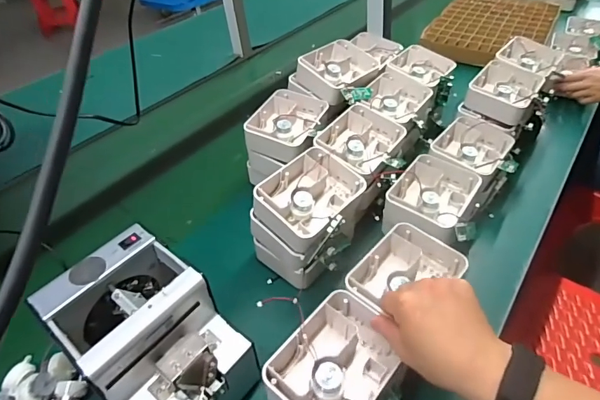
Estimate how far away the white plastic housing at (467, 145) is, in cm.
67.9
